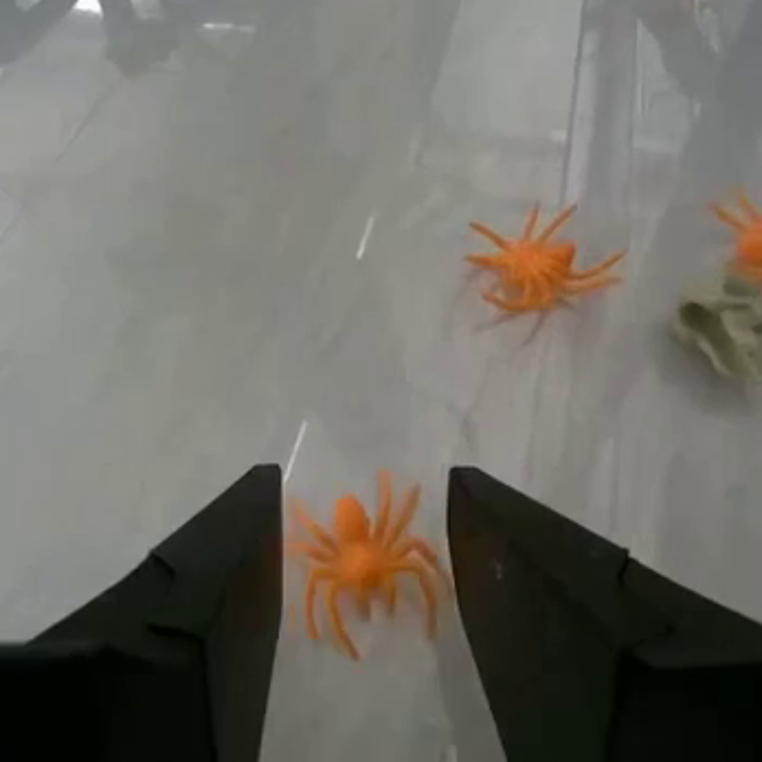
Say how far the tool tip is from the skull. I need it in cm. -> 7.7
